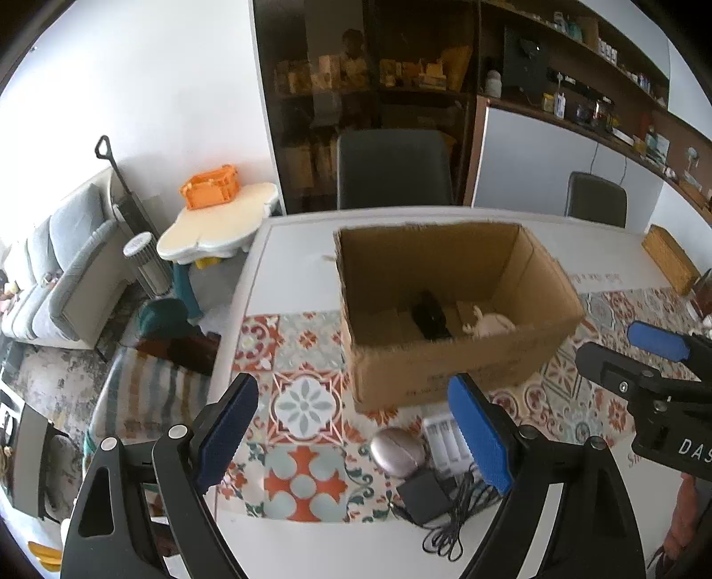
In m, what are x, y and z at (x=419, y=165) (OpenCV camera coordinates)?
(0.218, -0.449, 0.800)

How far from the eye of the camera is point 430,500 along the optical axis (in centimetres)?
20.3

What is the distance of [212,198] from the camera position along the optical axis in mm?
1199

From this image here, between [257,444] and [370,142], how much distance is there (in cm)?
84.3

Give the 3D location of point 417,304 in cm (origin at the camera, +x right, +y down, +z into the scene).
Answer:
(8.7, 0.2, 36.8)

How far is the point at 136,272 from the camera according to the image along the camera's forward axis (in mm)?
1099

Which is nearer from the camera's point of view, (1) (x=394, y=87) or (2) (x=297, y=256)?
(2) (x=297, y=256)

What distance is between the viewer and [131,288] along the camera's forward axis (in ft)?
4.955

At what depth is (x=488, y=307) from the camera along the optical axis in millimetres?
381

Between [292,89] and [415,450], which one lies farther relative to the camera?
[292,89]

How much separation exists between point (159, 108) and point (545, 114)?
1941 mm

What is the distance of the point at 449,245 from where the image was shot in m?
0.301

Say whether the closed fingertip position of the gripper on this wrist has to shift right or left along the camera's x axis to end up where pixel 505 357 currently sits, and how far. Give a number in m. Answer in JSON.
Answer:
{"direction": "right", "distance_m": 0.141}

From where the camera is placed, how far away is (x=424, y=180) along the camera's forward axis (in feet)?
2.690

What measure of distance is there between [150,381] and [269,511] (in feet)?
0.805

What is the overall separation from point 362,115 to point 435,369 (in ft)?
3.604

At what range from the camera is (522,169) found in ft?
2.924

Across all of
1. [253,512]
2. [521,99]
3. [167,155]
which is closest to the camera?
[253,512]

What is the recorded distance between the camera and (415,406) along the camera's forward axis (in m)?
0.302

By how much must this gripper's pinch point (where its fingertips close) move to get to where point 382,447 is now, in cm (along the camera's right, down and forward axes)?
(3.0, 11.1, 11.8)

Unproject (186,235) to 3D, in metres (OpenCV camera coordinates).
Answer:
(-0.769, -0.310, 1.068)

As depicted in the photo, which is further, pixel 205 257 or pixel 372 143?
pixel 205 257

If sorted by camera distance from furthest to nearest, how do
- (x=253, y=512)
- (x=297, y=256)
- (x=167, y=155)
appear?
(x=167, y=155), (x=297, y=256), (x=253, y=512)

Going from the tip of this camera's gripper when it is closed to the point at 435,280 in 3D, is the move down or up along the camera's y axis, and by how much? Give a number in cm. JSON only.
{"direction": "up", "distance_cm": 6.4}

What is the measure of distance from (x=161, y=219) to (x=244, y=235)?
1.012m

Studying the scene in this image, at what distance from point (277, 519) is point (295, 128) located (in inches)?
47.99

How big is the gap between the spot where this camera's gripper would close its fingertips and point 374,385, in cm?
10.6
